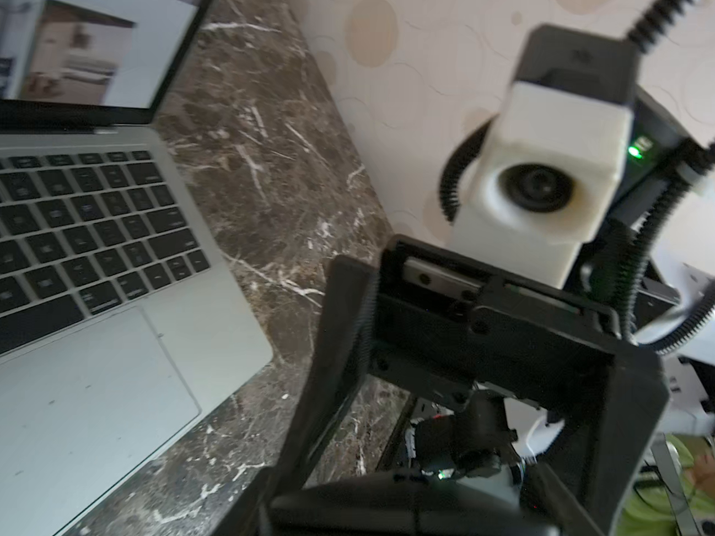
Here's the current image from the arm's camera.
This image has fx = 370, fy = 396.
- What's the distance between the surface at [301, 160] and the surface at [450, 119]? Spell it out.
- twelve inches
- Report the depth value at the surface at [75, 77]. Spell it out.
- ten inches
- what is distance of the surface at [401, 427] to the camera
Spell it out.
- nineteen inches
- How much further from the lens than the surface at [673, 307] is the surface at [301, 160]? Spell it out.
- twelve inches
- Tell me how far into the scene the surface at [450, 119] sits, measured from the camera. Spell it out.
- twenty-six inches
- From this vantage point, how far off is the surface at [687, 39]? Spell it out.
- nineteen inches
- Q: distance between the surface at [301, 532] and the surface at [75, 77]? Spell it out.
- twelve inches
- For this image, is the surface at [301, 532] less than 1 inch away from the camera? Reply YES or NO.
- NO
